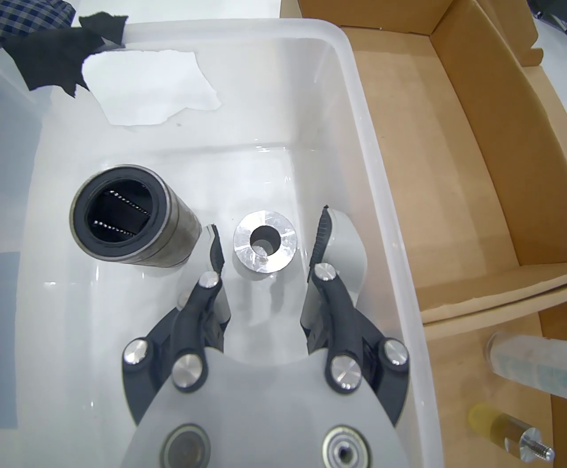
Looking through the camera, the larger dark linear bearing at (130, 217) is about 5.6 inches away.
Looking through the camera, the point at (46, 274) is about 5.7 inches away.
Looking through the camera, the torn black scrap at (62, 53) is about 3.9 inches away.
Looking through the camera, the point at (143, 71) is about 4.6 inches away.
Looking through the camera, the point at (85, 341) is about 5.8 inches away.
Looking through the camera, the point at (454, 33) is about 8.8 inches away.
